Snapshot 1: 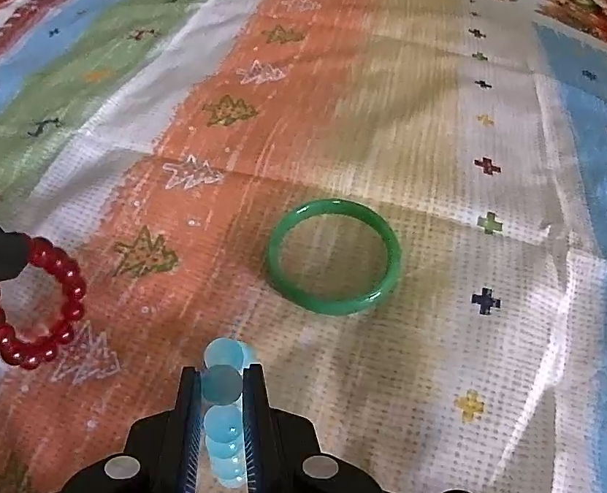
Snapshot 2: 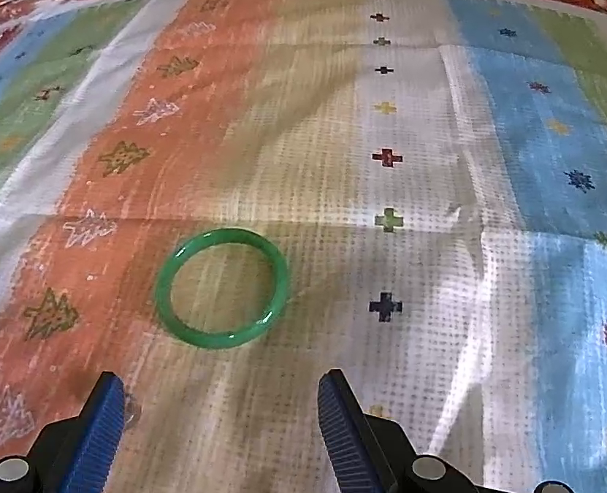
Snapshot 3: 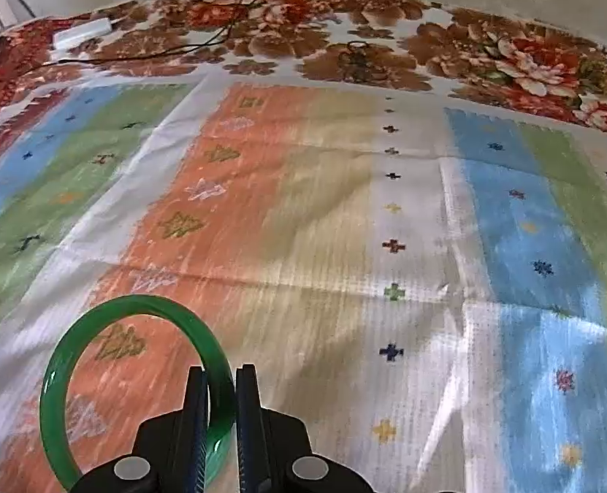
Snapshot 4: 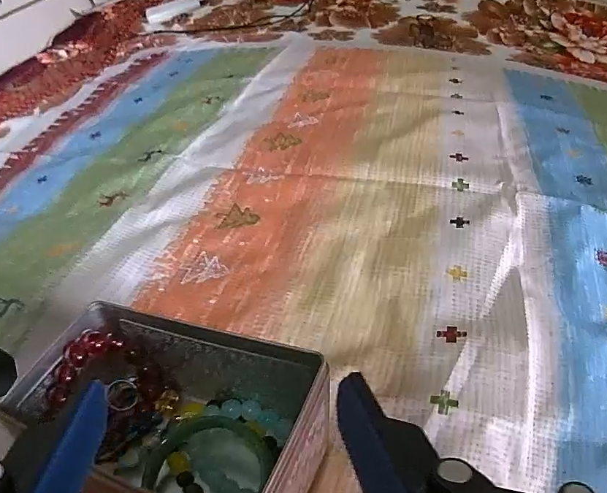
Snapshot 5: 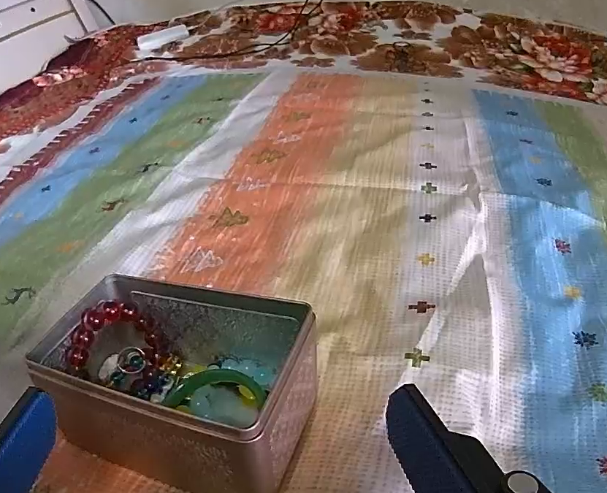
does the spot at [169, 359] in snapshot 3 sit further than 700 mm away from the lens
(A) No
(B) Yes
(A)
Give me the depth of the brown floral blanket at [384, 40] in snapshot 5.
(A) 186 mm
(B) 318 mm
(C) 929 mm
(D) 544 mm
(C)
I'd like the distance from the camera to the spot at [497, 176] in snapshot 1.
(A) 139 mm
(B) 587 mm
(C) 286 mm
(C)
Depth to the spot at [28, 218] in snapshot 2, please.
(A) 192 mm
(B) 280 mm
(B)
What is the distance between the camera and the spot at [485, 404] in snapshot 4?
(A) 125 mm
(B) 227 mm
(B)
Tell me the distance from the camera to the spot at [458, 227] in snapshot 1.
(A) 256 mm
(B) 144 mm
(A)
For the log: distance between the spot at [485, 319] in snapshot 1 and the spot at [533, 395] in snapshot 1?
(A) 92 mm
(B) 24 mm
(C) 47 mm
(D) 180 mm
(C)
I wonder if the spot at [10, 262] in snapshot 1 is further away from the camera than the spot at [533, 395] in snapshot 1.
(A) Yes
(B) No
(B)
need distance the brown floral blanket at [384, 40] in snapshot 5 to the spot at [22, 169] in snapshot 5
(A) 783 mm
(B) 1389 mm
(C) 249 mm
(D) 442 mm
(A)
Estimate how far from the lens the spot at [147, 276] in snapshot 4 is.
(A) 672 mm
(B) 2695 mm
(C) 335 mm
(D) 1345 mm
(C)
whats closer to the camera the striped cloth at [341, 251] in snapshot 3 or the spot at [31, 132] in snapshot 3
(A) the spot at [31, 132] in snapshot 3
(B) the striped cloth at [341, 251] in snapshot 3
(B)
